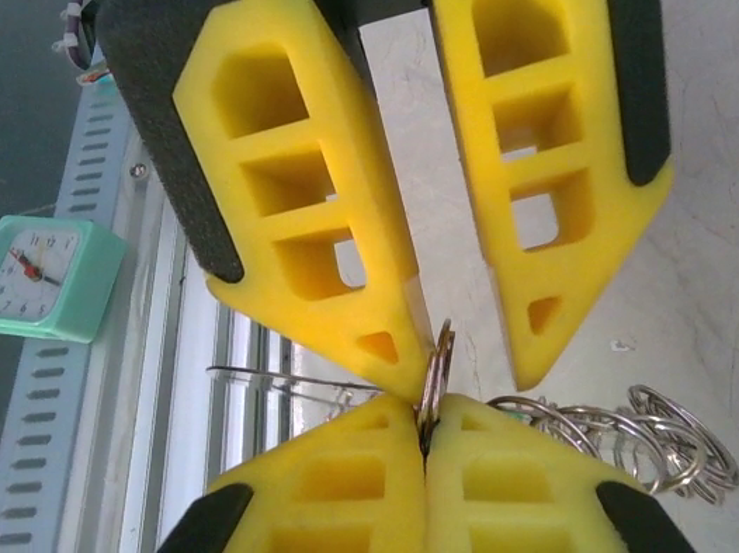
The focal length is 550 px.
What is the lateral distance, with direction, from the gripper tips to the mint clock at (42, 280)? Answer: Lining my fingers up with the mint clock at (42, 280) takes a sideways move of 19.6 cm to the left.
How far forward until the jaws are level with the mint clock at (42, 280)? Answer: The gripper's remaining advance to be level with the mint clock at (42, 280) is 17.2 cm.
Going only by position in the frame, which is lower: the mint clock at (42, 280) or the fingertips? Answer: The fingertips are lower in the frame.
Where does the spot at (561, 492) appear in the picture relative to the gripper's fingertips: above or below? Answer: In the picture, the spot at (561, 492) is below the gripper's fingertips.
